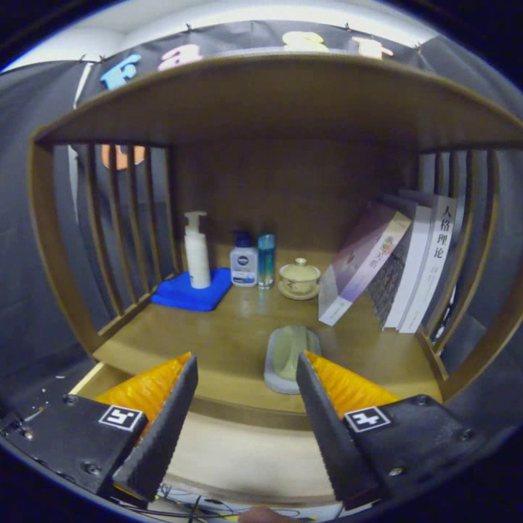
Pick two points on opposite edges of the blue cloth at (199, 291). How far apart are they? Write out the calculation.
Real span ≈ 16.5 cm
Opposite edges: (153, 296), (229, 288)
Apparent span = √((229 - 153)² + (296 - 288)²) = 76 px
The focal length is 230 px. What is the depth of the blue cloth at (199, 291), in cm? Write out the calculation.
Depth = focal length × real span / apparent span = 230 × 16.5 / 76 = 49.9 cm
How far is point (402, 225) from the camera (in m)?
0.28
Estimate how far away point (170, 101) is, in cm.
16.9
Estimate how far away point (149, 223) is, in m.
0.44
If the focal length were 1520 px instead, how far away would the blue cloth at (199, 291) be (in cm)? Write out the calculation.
Depth = focal length × real span / apparent span = 1520 × 16.5 / 76 = 330.0 cm
